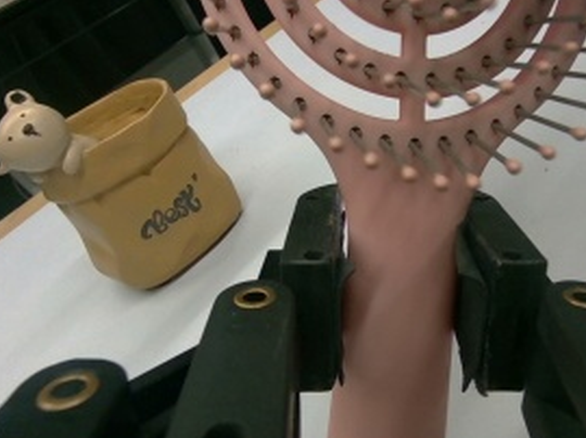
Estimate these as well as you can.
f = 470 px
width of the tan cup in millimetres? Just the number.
70
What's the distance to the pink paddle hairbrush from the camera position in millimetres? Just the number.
91
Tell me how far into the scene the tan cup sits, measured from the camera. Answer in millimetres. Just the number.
221
